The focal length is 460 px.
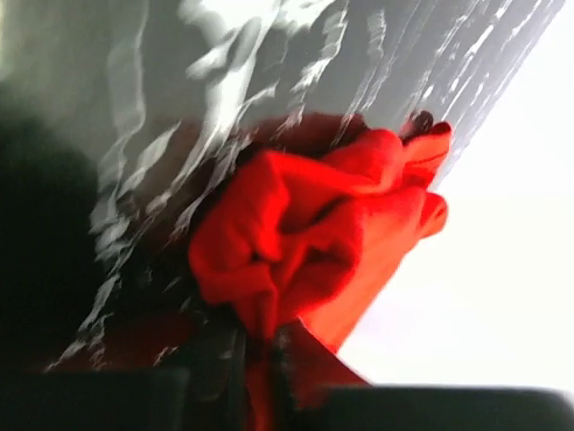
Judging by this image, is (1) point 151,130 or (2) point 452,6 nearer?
(1) point 151,130

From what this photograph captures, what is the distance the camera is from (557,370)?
2.258 ft

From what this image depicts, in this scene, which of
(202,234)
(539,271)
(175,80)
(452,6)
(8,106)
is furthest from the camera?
(539,271)

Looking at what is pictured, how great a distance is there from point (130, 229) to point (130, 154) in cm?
1.7

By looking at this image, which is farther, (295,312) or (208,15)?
(295,312)

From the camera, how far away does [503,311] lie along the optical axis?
707 mm

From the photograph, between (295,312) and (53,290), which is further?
(295,312)

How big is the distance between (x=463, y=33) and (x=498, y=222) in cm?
54.0

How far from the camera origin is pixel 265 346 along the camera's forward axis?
0.10 meters

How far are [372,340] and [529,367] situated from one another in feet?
0.81

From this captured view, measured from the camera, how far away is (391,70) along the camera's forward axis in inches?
6.04

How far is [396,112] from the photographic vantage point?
190 millimetres

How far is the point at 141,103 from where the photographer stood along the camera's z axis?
0.216ft

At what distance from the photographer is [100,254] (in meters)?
0.08

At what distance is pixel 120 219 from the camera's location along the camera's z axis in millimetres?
77

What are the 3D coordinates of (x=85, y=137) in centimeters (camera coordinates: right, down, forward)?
(-2.7, -1.1, 6.0)

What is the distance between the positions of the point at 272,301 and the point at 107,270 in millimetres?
36

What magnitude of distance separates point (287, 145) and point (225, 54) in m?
0.04

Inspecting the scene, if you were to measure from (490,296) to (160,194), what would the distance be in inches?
28.55

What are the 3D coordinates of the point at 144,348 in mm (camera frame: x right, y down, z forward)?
(-34, 32, 106)

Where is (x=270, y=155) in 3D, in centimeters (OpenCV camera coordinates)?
(-0.4, -1.3, 10.3)

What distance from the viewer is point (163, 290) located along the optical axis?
10.6cm

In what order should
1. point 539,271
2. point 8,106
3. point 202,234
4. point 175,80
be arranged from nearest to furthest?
1. point 8,106
2. point 175,80
3. point 202,234
4. point 539,271
